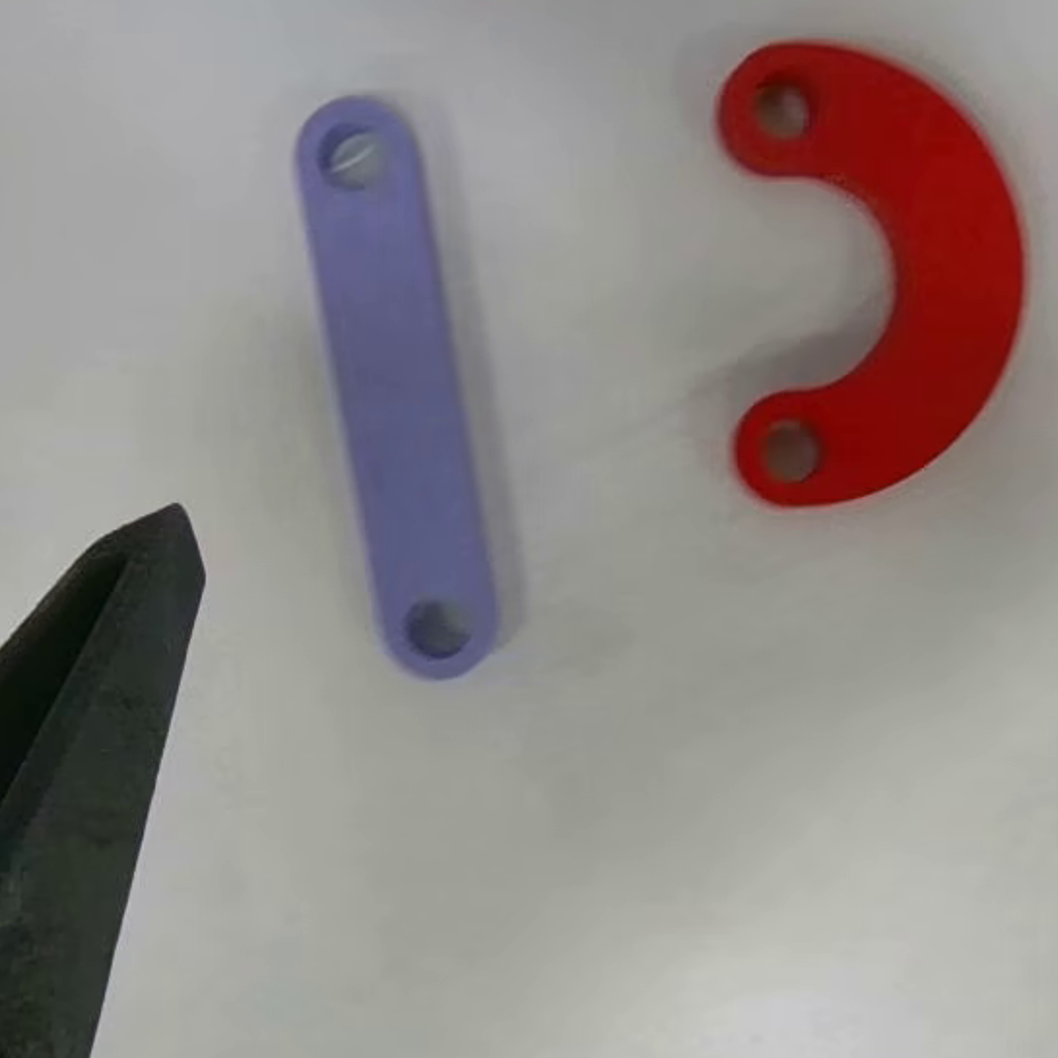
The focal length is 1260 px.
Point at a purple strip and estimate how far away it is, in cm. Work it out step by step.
Location: (396, 385)
Opposite edges: (346, 97), (449, 679)
Size in pixels = √((449 − 346)² + (679 − 97)²) = 591 px
Physical size ≈ 8.9 cm
Depth = focal length × physical size / size in pixels = 1260 × 8.9 / 591 = 19.0 cm
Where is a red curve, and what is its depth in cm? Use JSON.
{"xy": [905, 280], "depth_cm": 18.8}
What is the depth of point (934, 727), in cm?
20.0
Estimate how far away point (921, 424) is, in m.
0.190
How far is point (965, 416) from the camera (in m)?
0.189
